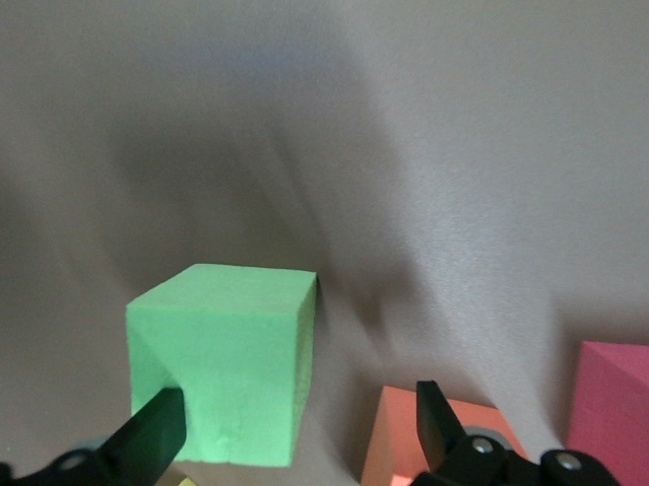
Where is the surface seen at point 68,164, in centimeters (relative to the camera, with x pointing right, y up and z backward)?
(-12.1, 3.7, -18.6)

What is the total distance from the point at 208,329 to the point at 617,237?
178mm

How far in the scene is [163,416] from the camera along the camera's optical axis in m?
0.128

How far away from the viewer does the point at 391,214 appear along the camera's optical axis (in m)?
0.179

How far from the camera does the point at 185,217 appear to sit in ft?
0.610

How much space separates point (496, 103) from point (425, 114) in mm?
31

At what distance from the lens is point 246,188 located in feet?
0.597

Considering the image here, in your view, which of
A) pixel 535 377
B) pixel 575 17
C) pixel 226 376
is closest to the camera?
pixel 226 376

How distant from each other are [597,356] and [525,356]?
2.9cm

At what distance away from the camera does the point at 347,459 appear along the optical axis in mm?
201

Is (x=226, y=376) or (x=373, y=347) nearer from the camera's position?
(x=226, y=376)

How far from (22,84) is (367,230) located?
172 mm

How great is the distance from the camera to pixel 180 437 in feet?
0.461

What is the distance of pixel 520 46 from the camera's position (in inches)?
6.47

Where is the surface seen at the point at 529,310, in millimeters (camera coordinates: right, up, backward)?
(96, -32, -182)

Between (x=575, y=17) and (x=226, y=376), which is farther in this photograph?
(x=575, y=17)

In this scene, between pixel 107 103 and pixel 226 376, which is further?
pixel 107 103

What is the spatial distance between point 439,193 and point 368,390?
0.333ft

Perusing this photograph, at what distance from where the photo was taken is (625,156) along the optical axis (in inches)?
6.63

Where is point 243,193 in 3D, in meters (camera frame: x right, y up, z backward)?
(-0.038, 0.023, -0.182)

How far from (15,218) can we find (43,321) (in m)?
0.053

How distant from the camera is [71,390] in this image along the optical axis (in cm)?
20.5

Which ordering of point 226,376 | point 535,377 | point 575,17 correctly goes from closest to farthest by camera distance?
point 226,376
point 575,17
point 535,377
